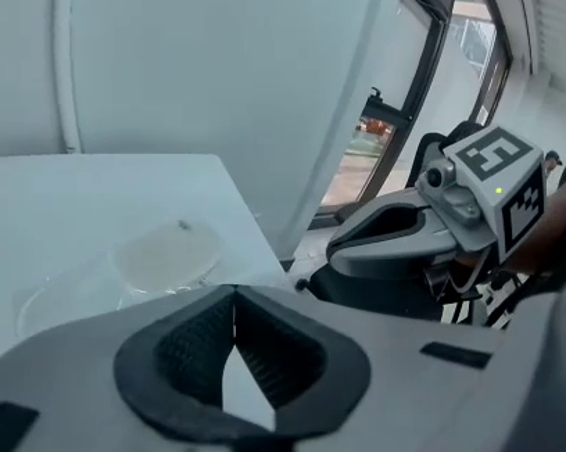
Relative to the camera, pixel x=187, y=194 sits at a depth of 0.399 m.
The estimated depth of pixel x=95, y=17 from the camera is 0.204 m.
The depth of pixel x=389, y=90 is 1.247 m.
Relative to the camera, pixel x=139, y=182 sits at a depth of 0.370 m.
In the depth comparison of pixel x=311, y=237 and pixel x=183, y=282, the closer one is pixel x=183, y=282.
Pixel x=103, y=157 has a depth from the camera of 0.385 m.
